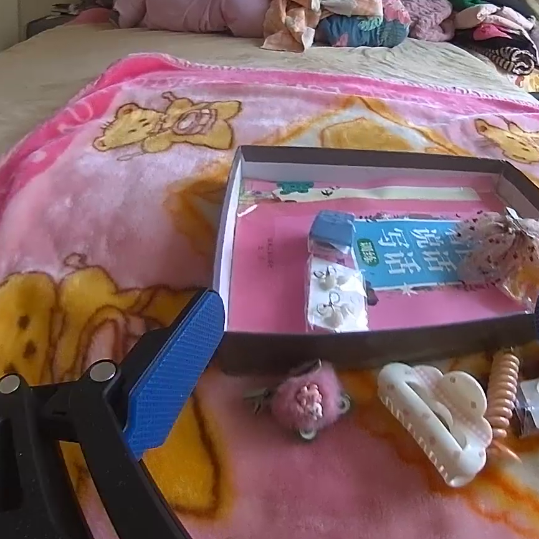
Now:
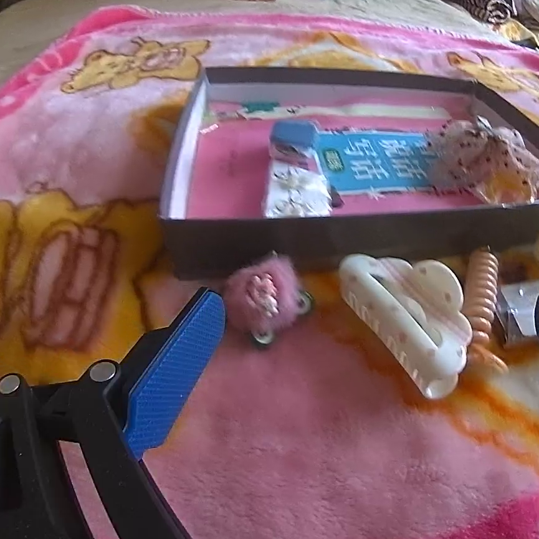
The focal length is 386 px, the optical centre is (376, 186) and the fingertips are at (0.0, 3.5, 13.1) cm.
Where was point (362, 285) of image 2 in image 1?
[398, 393]
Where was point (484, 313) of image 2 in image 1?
[504, 412]
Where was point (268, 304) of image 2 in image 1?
[315, 410]
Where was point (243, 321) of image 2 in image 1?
[291, 423]
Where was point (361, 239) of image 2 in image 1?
[397, 347]
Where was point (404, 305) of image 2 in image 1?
[434, 410]
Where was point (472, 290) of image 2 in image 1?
[494, 391]
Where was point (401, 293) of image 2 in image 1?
[432, 399]
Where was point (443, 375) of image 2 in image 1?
[466, 473]
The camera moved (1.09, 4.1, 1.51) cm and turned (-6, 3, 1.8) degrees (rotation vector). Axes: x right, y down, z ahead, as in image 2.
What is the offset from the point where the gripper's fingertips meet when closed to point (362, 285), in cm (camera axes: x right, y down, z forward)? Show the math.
In image 1: (398, 393)
Lens distortion: too large to triangulate
Depth: about 17.0 cm
Right of the camera = (x - centre x) * depth / focal length = (362 - 376) * 17.0 / 386 = -0.6 cm
Down from the camera = (y - centre y) * depth / focal length = (285 - 186) * 17.0 / 386 = 4.4 cm
From the fingertips = (right, down, depth) - fingertips = (-0.6, 4.4, 17.0) - (0.0, 3.5, 13.1) = (-0.6, 0.9, 3.9) cm
Between the fingers? no
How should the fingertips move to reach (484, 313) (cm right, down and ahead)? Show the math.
In image 1: (504, 412)
Lens distortion: too large to triangulate
Depth: about 17.8 cm
Right of the camera: about 5.3 cm
Down from the camera: about 6.3 cm
From the fingertips = (right, down, depth) - fingertips = (5.3, 6.3, 17.8) - (0.0, 3.5, 13.1) = (5.3, 2.8, 4.7) cm
Between the fingers? no
